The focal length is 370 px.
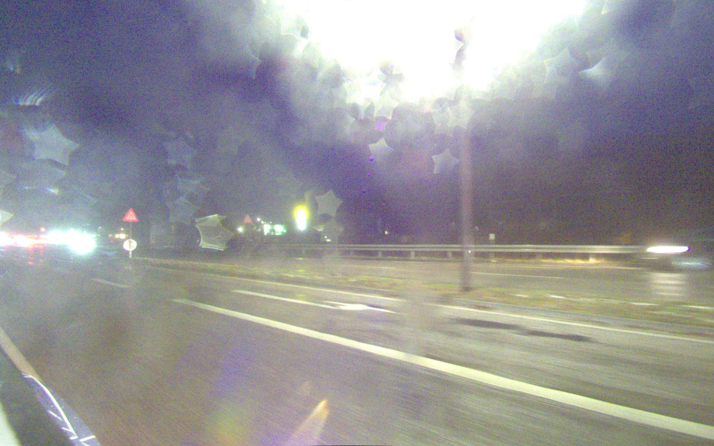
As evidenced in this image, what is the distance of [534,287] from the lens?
347 inches

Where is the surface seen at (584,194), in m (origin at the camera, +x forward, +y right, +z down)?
(56.65, 35.54, -4.08)

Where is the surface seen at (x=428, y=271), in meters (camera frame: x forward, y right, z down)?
(12.86, 2.68, 1.69)

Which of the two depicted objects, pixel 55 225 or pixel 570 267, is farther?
pixel 55 225

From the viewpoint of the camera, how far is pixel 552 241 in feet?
61.7

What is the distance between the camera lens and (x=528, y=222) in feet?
63.7

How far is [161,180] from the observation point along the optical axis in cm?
2236

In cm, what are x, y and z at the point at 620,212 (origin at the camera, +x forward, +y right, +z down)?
(1880, 1365, -48)

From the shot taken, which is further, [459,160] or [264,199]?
[264,199]

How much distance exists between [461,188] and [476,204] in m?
0.46

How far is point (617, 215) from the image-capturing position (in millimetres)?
18503

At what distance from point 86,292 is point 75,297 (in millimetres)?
671

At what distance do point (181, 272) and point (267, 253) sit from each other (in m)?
18.3

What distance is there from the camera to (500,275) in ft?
37.2

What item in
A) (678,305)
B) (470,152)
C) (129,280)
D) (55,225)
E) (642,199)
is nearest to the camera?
(678,305)

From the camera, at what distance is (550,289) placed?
7605 mm

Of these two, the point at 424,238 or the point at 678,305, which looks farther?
the point at 424,238

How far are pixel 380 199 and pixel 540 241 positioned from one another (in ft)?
105

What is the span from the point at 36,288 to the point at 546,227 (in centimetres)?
2081

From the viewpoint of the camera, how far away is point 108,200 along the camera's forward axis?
21.0 meters

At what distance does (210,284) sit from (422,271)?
22.7 feet

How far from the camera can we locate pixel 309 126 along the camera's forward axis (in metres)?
2.36

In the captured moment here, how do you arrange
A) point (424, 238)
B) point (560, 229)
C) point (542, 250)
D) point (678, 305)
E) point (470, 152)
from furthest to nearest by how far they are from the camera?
point (424, 238), point (560, 229), point (542, 250), point (470, 152), point (678, 305)
